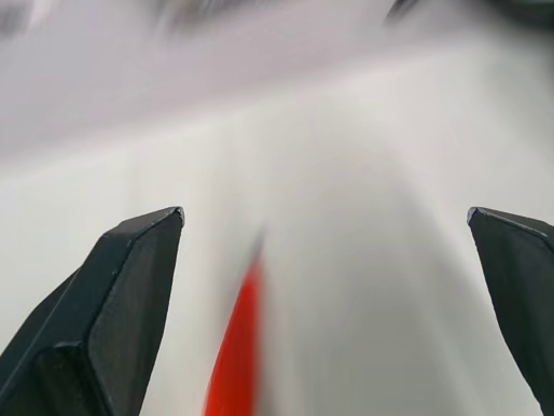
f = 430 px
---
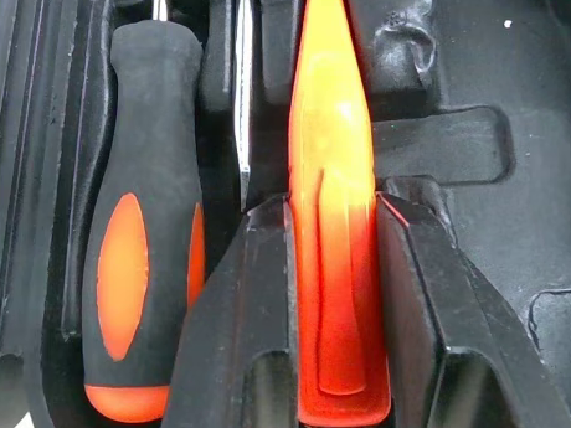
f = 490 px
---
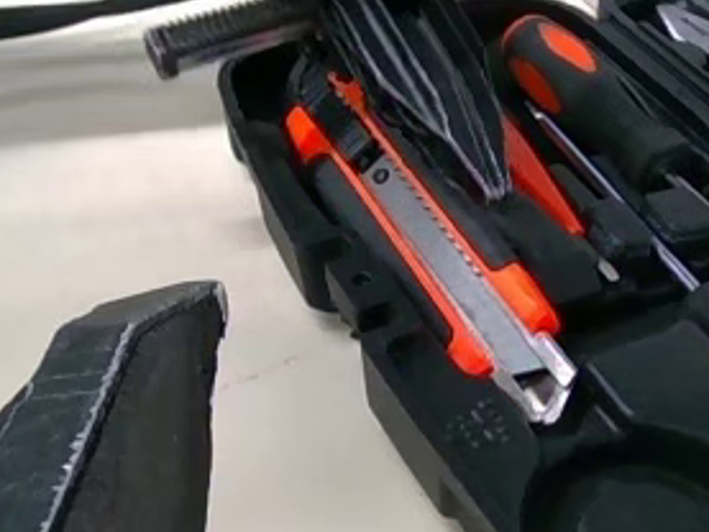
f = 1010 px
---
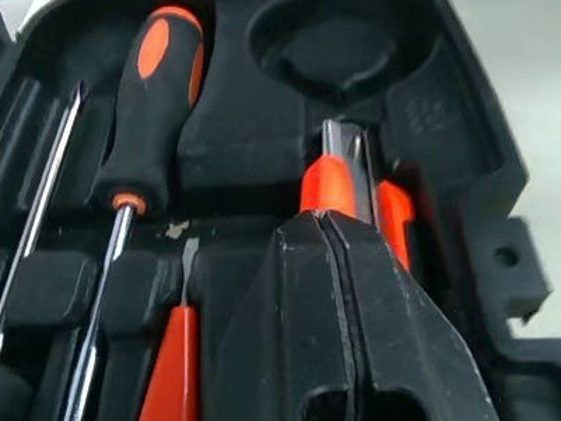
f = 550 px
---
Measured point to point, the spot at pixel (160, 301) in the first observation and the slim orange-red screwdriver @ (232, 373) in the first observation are 8.6 cm apart.
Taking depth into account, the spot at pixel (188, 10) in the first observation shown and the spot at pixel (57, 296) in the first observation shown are 29.5 cm apart.
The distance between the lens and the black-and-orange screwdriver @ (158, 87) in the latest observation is 16.2 cm.
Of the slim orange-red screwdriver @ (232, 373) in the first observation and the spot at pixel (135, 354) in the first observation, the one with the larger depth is the slim orange-red screwdriver @ (232, 373) in the first observation.
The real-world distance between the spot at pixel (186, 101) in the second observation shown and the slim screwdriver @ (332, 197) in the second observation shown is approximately 4.6 cm.
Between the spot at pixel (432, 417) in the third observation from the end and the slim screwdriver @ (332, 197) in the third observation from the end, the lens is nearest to the spot at pixel (432, 417) in the third observation from the end.
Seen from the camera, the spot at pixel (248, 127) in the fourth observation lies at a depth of 14.9 cm.
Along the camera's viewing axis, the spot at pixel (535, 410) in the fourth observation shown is 10.0 cm out.
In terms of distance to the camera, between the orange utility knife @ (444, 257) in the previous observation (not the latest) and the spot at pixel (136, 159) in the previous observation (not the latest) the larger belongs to the spot at pixel (136, 159) in the previous observation (not the latest).
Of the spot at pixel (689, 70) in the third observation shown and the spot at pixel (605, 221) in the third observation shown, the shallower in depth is the spot at pixel (605, 221) in the third observation shown.
